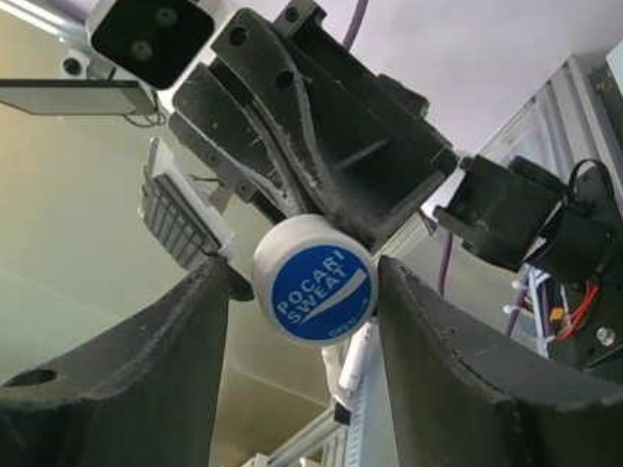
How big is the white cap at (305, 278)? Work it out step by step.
Physical span ~ 3.3 cm
Endpoints: (259, 245), (366, 321)
Span in pixels = sqrt((366 - 259)**2 + (321 - 245)**2) = 131 px
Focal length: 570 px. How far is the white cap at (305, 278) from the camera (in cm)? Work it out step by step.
Depth = focal length * physical span / span in pixels = 570 * 3.3 / 131 = 14.4 cm
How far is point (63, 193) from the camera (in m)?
1.05
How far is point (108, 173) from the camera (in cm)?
100.9
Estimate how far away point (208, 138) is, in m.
0.22
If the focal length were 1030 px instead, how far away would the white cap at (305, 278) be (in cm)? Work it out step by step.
Depth = focal length * physical span / span in pixels = 1030 * 3.3 / 131 = 25.9 cm
